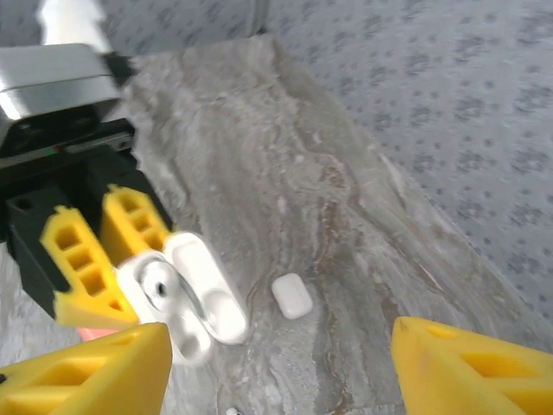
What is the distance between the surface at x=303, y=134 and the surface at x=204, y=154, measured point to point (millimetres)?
199

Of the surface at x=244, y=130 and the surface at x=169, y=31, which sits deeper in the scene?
surface at x=169, y=31

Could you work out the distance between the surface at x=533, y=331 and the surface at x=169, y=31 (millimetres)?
902

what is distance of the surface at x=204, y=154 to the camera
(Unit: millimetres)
579

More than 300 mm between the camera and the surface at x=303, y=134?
Yes.

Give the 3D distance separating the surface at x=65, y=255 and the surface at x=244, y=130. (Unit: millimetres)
510

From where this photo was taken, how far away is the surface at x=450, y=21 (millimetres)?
498

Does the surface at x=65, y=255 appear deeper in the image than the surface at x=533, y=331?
No.

